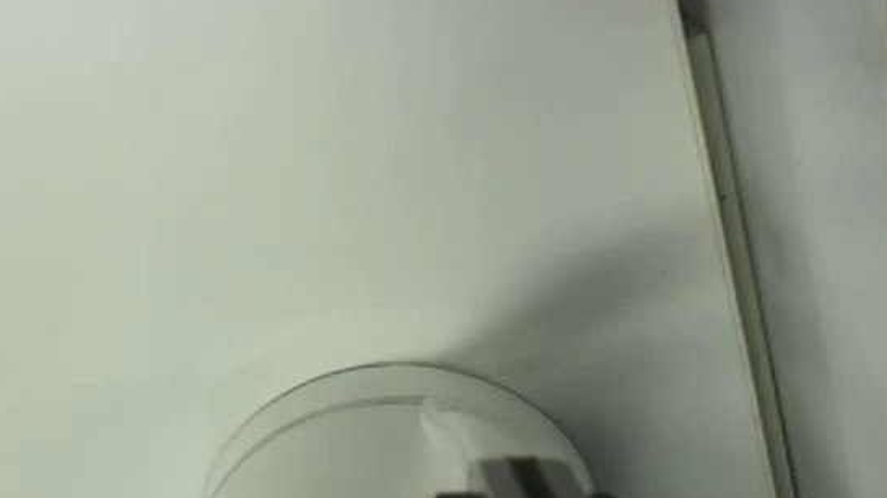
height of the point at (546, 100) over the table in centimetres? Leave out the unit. 0.0
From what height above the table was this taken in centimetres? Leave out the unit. 39.8
